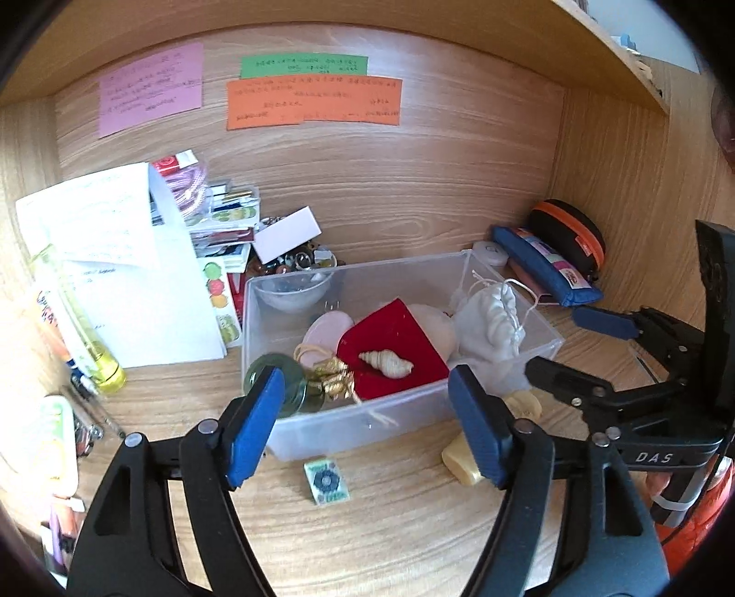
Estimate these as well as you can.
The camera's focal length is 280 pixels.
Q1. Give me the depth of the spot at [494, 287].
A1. I'd estimate 25.3 centimetres.

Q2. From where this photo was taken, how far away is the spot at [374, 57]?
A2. The spot at [374, 57] sits about 24.3 centimetres away.

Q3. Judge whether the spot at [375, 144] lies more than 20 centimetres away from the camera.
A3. yes

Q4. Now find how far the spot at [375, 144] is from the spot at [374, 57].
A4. The distance is about 11.8 centimetres.

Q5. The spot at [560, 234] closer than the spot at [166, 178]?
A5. no

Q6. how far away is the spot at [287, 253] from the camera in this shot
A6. Roughly 30.2 centimetres.

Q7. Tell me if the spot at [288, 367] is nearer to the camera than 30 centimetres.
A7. yes

